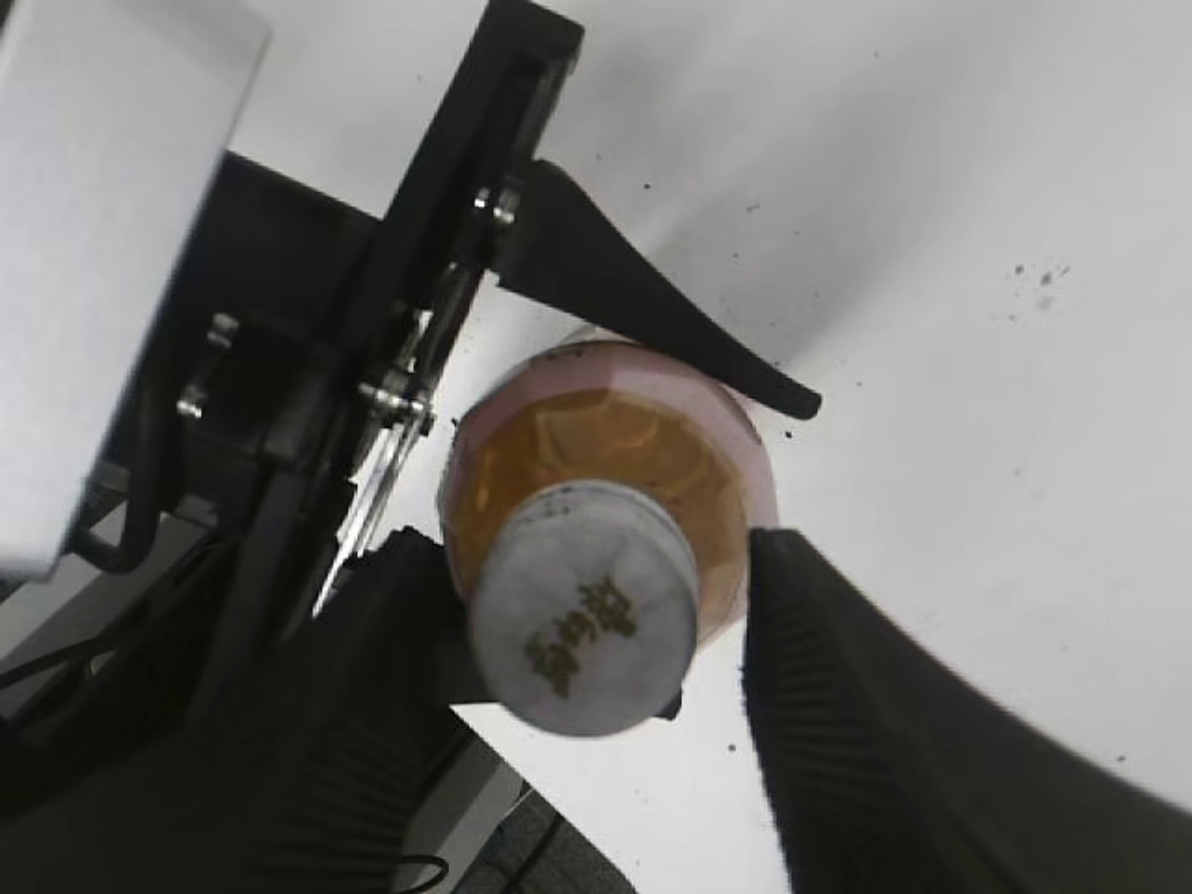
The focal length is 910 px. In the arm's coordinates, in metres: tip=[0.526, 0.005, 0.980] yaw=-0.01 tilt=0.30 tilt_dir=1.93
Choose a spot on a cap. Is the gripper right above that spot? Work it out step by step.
Cap: at (583, 632)
Where the gripper would land: (592, 603)
Gap right in the image ≈ 0.000 m
Gap up in the image ≈ 0.002 m
Image right, in the arm's axes = (cos(yaw), sin(yaw)) = (cos(-0.01), sin(-0.01)) = (1.000, -0.010)
Image up, in the arm's axes = (-sin(yaw), cos(yaw)) = (0.010, 1.000)
Move = gap right · image right + gap up · image up = 0.000 · (1.000, -0.010) + 0.002 · (0.010, 1.000) = (0.000, 0.002) m
Target = tip + move = (0.526, 0.005) + (0.000, 0.002) = (0.526, 0.007) m
Distance to move = √(0.000² + 0.002²) = 0.002 m
Lined up (within 0.02 m)? 0.002 < 0.02, so yes
